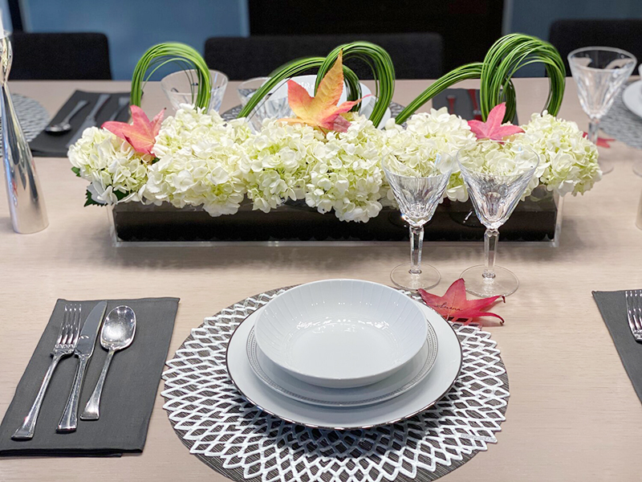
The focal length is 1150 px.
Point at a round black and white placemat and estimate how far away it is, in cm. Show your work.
Position in the image: (237, 112)
Opposite edges: (221, 115), (404, 107)
Size in the image = √((404 - 221)² + (115 - 107)²) = 183 px
Physical size ≈ 32.6 cm
Depth = focal length × physical size / size in the image = 1150 × 32.6 / 183 = 204.9 cm
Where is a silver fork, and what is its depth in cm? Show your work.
Position in the image: (56, 356)
Opposite edges: (21, 439), (79, 304)
Size in the image = √((79 - 21)² + (439 - 304)²) = 147 px
Physical size ≈ 17.9 cm
Depth = focal length × physical size / size in the image = 1150 × 17.9 / 147 = 140.0 cm
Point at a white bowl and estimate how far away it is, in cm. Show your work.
Position in the image: (340, 332)
Opposite edges: (255, 332), (427, 329)
Size in the image = √((427 - 255)² + (332 - 329)²) = 172 px
Physical size ≈ 20.4 cm
Depth = focal length × physical size / size in the image = 1150 × 20.4 / 172 = 136.4 cm
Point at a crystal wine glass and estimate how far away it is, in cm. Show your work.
Position in the image: (493, 216)
Opposite edges: (485, 296), (522, 147)
Size in the image = √((522 - 485)² + (296 - 147)²) = 154 px
Physical size ≈ 19.6 cm
Depth = focal length × physical size / size in the image = 1150 × 19.6 / 154 = 146.4 cm
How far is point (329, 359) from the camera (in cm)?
133.4
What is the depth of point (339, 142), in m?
1.533
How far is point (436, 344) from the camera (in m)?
1.328
